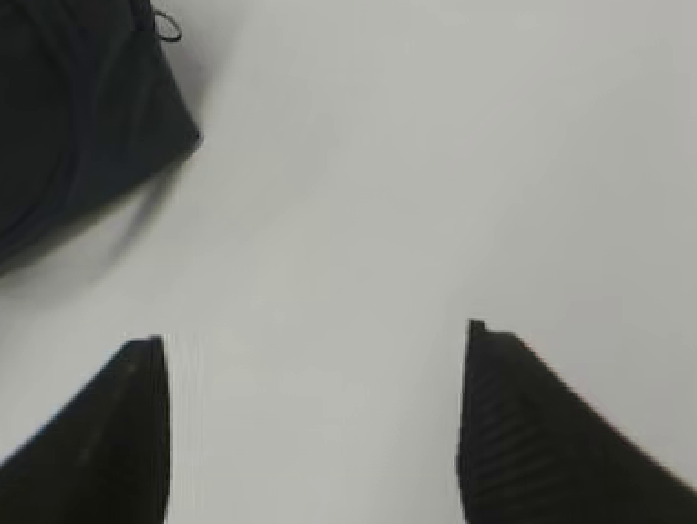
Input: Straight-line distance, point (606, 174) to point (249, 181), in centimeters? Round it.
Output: roughly 23 cm
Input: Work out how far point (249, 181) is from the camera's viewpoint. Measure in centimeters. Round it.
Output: 57 cm, roughly.
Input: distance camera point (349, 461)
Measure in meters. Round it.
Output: The depth is 0.48 m.
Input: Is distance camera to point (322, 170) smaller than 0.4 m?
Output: no
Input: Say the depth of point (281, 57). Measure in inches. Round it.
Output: I'd estimate 25 in.
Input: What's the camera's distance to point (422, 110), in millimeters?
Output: About 599 mm from the camera.
